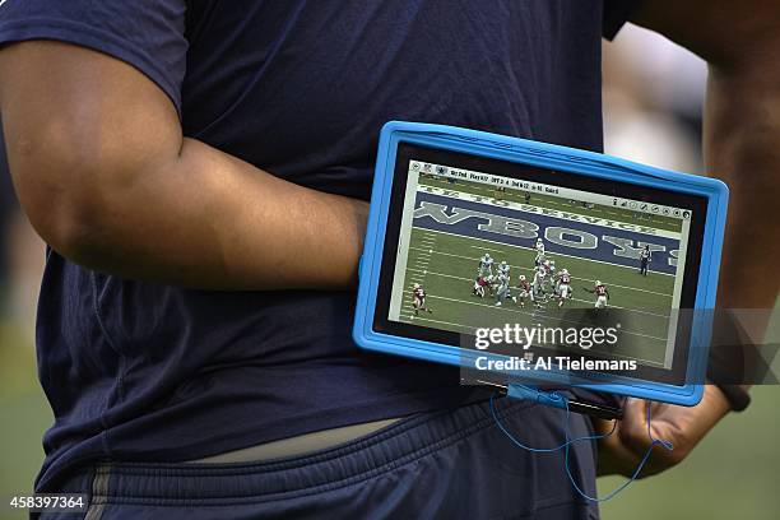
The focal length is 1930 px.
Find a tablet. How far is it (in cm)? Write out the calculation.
Pixel: (539, 264)
Edge pixels: (368, 226), (713, 300)
Size in pixels = √((713 - 368)² + (300 - 226)²) = 353 px
Physical size ≈ 29.3 cm
Depth = focal length × physical size / size in pixels = 1930 × 29.3 / 353 = 160.2 cm
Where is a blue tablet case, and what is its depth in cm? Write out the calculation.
Pixel: (544, 162)
Edge pixels: (371, 208), (715, 282)
Size in pixels = √((715 - 371)² + (282 - 208)²) = 352 px
Physical size ≈ 29.1 cm
Depth = focal length × physical size / size in pixels = 1930 × 29.1 / 352 = 159.6 cm
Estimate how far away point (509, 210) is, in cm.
160.3
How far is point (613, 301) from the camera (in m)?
1.616
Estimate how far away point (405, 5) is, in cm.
163.1
